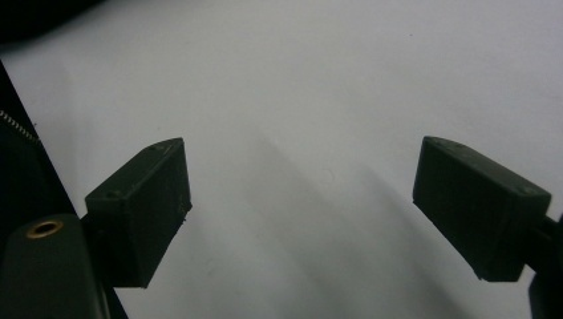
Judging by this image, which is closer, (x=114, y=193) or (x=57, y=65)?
(x=114, y=193)

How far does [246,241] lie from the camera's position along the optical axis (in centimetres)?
12.2

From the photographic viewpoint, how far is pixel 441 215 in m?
0.084

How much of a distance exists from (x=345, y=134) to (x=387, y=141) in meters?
0.018

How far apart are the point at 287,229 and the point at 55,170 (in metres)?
0.132

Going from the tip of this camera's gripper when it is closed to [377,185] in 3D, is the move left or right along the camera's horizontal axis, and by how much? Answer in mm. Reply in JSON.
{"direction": "right", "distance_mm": 32}

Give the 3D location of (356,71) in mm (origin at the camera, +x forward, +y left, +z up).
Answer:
(147, -39, 45)

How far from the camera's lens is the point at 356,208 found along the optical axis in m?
0.119

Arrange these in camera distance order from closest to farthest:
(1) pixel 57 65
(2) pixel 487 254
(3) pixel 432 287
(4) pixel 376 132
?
(2) pixel 487 254
(3) pixel 432 287
(4) pixel 376 132
(1) pixel 57 65

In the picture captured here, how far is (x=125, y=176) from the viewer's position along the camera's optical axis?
0.234 ft

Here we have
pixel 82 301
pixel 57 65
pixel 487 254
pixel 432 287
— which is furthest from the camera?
pixel 57 65

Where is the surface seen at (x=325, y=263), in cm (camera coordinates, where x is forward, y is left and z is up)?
(11.3, -1.8, -4.1)

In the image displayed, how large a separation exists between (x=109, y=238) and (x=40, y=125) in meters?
0.154

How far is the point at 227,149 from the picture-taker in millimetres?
141

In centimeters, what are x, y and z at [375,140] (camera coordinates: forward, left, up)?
(13.0, -4.2, 0.9)

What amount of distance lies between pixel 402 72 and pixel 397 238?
0.081m

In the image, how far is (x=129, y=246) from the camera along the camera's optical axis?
64 millimetres

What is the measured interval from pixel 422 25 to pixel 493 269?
13.0cm

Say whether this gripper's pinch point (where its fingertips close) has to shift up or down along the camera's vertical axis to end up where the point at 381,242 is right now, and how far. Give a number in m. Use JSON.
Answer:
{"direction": "down", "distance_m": 0.026}

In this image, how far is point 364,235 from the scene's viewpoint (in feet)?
0.375

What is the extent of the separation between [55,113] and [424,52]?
8.31 inches

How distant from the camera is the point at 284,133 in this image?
140mm

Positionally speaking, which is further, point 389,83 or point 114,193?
point 389,83

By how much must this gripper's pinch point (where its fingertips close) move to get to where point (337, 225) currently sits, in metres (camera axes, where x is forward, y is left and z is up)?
(0.005, -0.014, -0.020)

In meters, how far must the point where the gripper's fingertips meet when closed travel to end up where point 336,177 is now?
0.021

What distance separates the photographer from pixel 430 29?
0.490 ft

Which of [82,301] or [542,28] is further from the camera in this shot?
[542,28]
